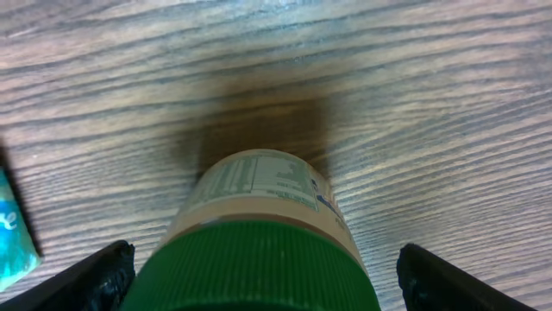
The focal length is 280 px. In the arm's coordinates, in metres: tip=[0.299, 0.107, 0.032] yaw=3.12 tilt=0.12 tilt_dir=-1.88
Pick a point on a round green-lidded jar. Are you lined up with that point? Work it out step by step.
Round green-lidded jar: at (257, 251)
Spot straight below the gripper: (270, 201)
Gap right in the image ≈ -0.005 m
Gap up in the image ≈ 0.024 m, after correcting for the viewing angle (in raw pixels, the point is below the landing spot)
Image right, in the arm's axes = (cos(yaw), sin(yaw)) = (cos(3.12), sin(3.12)) = (-1.000, 0.022)
Image up, in the arm's axes = (-sin(yaw), cos(yaw)) = (-0.022, -1.000)
Move = gap right × image right + gap up × image up = -0.005 × (-1.000, 0.022) + 0.024 × (-0.022, -1.000) = (0.004, -0.024) m
Target = tip + move = (0.299, 0.107) + (0.004, -0.024) = (0.303, 0.083) m
Length of the move = √(0.004² + (-0.024)²) = 0.024 m
Lined up (within 0.02 m)? 0.024 ≥ 0.02, so no
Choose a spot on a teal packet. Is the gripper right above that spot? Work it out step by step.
Teal packet: at (20, 258)
Spot straight below the gripper: (270, 201)
Gap right in the image ≈ -0.117 m
Gap up in the image ≈ -0.024 m
Image right, in the arm's axes = (cos(yaw), sin(yaw)) = (cos(3.12), sin(3.12)) = (-1.000, 0.022)
Image up, in the arm's axes = (-sin(yaw), cos(yaw)) = (-0.022, -1.000)
Move = gap right × image right + gap up × image up = -0.117 × (-1.000, 0.022) + (-0.024) × (-0.022, -1.000) = (0.118, 0.021) m
Target = tip + move = (0.299, 0.107) + (0.118, 0.021) = (0.417, 0.128) m
Length of the move = √(0.118² + 0.021²) = 0.120 m
Lined up (within 0.02 m)? 0.120 ≥ 0.02, so no
